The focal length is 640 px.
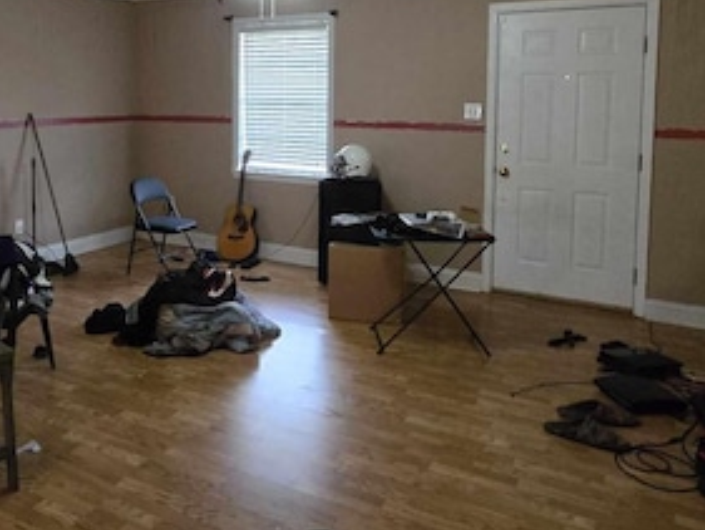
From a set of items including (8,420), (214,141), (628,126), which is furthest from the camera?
(214,141)

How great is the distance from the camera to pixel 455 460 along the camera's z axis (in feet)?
9.71

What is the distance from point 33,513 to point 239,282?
2.87m

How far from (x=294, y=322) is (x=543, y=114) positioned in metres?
2.28

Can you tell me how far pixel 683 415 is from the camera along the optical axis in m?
3.48

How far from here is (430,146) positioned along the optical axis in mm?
5040

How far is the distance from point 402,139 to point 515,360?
6.39 feet

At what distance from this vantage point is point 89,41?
5.43 m

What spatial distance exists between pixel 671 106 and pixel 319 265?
2.71m

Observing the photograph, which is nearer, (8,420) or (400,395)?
(8,420)

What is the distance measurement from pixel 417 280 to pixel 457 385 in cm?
173

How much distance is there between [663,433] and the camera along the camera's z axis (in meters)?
3.31

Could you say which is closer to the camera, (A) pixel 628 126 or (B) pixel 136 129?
(A) pixel 628 126

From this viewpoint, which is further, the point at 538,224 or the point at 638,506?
the point at 538,224

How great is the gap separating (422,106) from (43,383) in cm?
326

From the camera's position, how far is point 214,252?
19.2ft

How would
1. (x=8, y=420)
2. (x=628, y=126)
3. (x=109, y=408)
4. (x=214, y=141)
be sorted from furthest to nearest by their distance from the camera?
1. (x=214, y=141)
2. (x=628, y=126)
3. (x=109, y=408)
4. (x=8, y=420)

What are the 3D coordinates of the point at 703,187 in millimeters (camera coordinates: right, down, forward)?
(2219, -561, 4429)

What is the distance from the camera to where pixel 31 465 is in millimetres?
2684

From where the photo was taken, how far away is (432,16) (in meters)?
4.77

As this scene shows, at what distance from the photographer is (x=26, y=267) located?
138 inches

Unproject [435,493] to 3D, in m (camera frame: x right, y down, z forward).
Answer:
(0.29, 0.82, 2.73)

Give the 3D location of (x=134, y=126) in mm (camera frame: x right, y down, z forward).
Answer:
(-2231, -1417, 6194)
